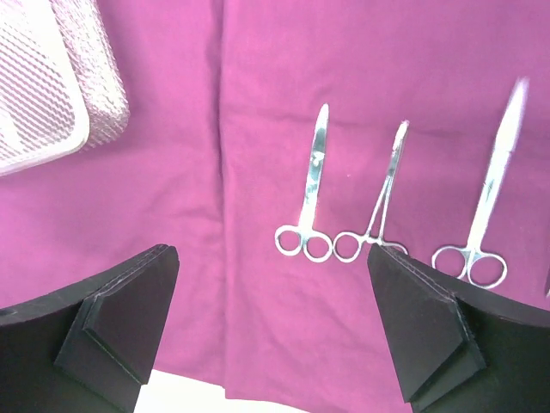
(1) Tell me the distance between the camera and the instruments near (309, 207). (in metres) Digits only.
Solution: 0.295
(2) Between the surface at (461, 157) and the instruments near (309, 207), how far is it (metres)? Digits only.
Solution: 0.123
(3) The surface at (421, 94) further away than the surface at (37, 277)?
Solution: No.
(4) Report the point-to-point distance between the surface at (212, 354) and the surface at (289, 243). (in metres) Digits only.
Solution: 0.164
